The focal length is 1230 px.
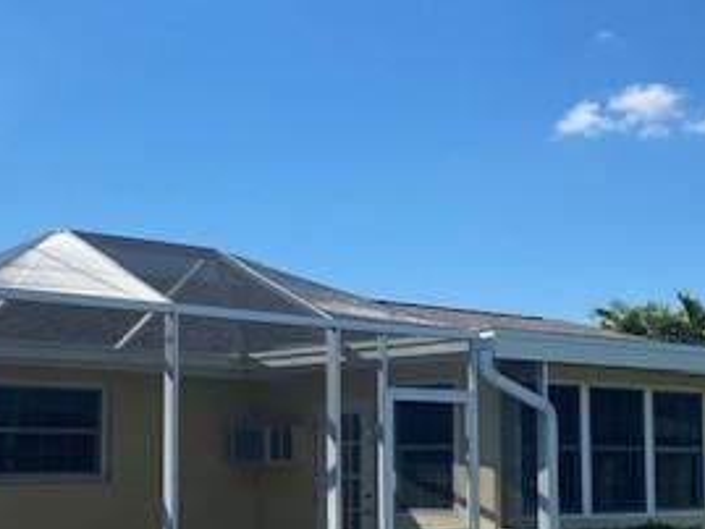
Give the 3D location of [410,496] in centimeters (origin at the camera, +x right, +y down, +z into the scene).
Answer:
(45, 180, 947)

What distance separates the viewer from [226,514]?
12.4 meters

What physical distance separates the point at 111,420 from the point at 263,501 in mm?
1978

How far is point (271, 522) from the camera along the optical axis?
12.6 m

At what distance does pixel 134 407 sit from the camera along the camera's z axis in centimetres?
1181

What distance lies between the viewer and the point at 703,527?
11379 mm

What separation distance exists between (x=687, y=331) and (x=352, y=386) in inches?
782

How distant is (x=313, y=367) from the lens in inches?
454

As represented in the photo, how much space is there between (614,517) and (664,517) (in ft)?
2.15

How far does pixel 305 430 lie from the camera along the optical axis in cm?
1204

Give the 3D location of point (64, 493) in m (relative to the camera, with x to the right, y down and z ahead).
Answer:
(-2.67, 2.12, 11.27)

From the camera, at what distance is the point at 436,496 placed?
976cm

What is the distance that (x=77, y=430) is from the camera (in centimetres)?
1145

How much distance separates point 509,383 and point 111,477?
14.0 ft

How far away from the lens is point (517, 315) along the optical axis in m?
16.5

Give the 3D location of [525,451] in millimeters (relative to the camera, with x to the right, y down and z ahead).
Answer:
(1395, 1514, 9857)

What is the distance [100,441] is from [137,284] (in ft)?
13.4
